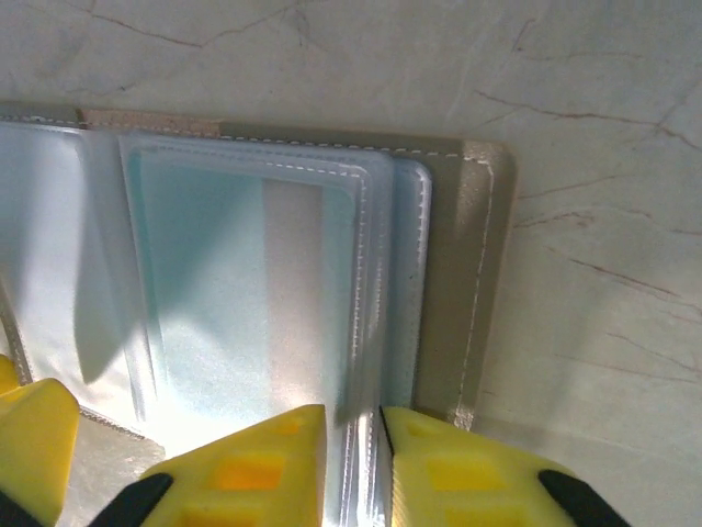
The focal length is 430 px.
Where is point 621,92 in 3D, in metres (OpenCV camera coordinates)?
(0.042, -0.026, 0.065)

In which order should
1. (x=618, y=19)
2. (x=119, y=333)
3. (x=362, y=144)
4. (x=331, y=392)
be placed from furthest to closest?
(x=119, y=333) > (x=331, y=392) > (x=362, y=144) > (x=618, y=19)

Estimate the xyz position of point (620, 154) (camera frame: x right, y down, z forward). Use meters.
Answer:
(0.044, -0.018, 0.068)

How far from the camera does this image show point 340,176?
8.5 centimetres

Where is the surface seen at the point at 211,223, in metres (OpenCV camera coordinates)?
(-0.032, -0.010, 0.102)

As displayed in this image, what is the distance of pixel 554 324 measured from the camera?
0.08 metres

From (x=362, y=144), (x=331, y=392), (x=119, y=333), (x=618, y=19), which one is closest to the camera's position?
(x=618, y=19)

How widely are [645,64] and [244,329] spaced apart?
97 millimetres

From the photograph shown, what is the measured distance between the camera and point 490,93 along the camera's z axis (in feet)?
0.23

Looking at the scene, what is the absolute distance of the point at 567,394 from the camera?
0.09 meters

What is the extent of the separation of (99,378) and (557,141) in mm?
153

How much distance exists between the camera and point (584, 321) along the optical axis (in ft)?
0.26

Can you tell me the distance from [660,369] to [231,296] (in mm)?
92

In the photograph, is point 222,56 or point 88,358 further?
point 88,358

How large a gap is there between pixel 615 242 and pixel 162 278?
0.10 meters

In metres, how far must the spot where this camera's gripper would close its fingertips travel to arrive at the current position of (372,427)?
0.02

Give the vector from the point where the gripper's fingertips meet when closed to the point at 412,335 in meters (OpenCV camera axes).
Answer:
(0.013, -0.020, 0.001)

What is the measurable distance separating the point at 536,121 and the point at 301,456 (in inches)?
2.62

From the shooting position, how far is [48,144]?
11.5cm

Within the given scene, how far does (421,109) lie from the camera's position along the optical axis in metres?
0.08

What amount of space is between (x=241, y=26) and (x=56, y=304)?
4.34 inches

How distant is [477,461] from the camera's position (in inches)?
2.73

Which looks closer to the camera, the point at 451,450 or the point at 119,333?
the point at 451,450

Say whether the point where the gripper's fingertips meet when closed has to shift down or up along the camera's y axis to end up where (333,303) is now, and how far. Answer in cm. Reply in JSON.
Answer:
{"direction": "up", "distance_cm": 2.6}

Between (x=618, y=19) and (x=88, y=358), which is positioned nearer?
(x=618, y=19)

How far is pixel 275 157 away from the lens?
90 millimetres

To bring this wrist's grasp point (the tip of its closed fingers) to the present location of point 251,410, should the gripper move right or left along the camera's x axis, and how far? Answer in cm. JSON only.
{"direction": "left", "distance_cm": 2.8}
